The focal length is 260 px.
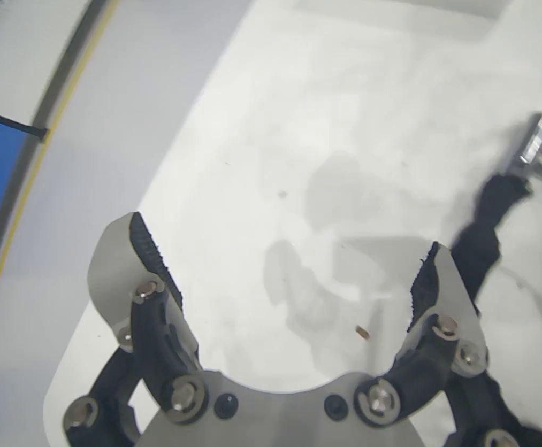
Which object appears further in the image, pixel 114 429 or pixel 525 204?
pixel 525 204

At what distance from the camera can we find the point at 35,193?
2.289 meters

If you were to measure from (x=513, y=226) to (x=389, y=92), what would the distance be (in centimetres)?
14.0

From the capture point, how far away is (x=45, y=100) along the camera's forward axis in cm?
214.7

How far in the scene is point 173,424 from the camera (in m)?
0.055

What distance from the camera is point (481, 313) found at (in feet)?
0.505

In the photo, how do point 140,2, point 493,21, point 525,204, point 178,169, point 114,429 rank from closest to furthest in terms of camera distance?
1. point 114,429
2. point 525,204
3. point 493,21
4. point 178,169
5. point 140,2

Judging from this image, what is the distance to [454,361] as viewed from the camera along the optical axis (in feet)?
0.234

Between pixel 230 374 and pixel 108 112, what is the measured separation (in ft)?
7.032

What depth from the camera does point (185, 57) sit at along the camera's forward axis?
145.4cm

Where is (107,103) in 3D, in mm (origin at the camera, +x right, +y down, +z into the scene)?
(-1184, -868, 1849)

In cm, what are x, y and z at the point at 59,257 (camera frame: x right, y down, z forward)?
(-157.2, 25.5, 189.1)

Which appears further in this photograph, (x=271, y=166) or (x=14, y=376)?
(x=14, y=376)

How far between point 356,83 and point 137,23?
230.2 centimetres

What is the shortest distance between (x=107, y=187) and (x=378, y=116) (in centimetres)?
188.6

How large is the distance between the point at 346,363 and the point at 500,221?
14.5 centimetres

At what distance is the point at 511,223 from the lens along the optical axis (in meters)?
0.154

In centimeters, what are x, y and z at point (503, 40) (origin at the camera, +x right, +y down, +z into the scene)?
(17.6, -14.0, 17.2)

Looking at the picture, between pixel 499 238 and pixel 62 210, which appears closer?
pixel 499 238

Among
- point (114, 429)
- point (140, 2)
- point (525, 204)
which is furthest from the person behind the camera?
point (140, 2)

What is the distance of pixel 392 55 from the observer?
0.215 meters

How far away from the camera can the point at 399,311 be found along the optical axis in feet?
0.586

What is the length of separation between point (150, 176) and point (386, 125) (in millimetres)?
1494
